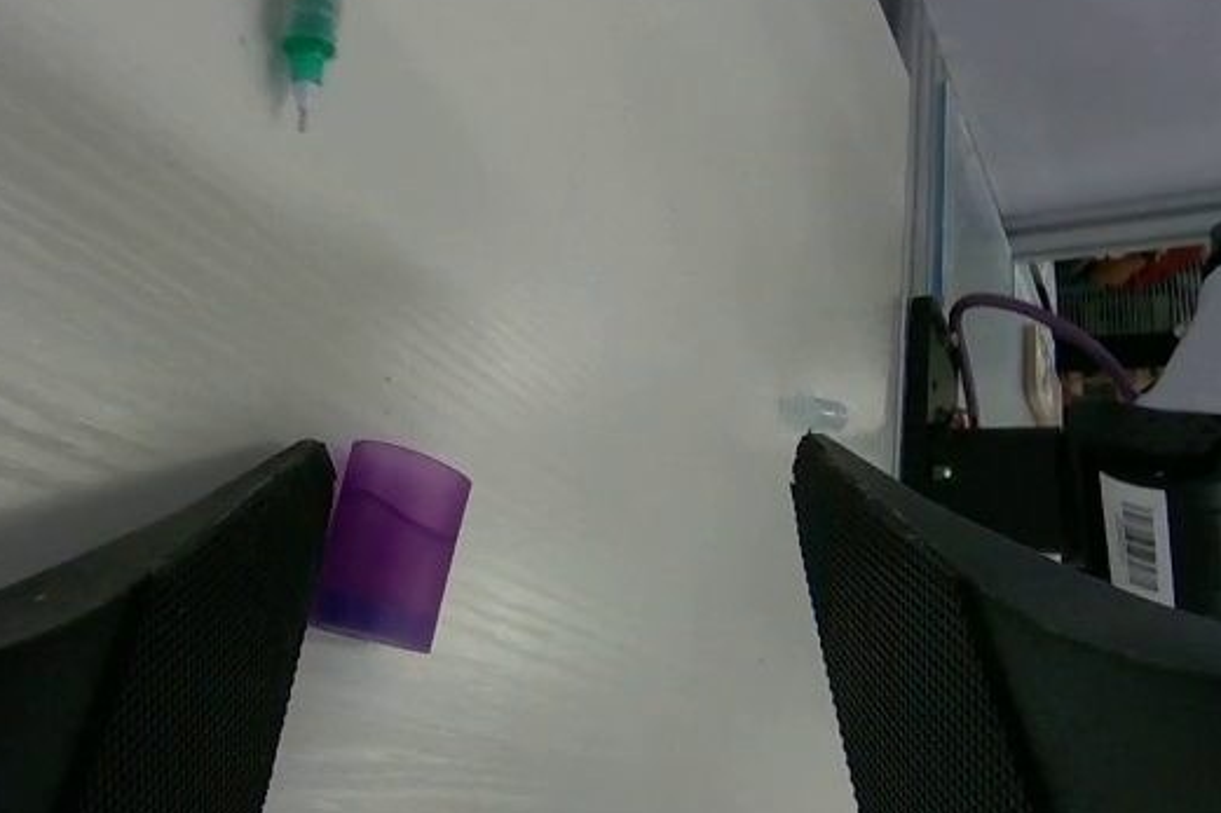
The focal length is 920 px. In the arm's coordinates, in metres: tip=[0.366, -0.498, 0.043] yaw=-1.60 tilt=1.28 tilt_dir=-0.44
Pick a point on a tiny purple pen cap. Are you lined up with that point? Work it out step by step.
Tiny purple pen cap: at (399, 504)
Going straight down, the gripper lands at: (407, 466)
Offset right in the picture ≈ -0.017 m
Offset up in the picture ≈ -0.007 m
Picture right, in the arm's axes = (cos(yaw), sin(yaw)) = (cos(-1.60), sin(-1.60)) = (-0.029, -1.000)
Picture up, in the arm's axes = (-sin(yaw), cos(yaw)) = (1.000, -0.029)
Move = offset right × picture right + offset up × picture up = -0.017 × (-0.029, -1.000) + (-0.007) × (1.000, -0.029) = (-0.007, 0.017) m
New position = tip + move = (0.366, -0.498) + (-0.007, 0.017) = (0.359, -0.481) m
Length of the move = √((-0.007)² + 0.017²) = 0.018 m
Lined up (within 0.02 m)? 0.018 < 0.02, so yes
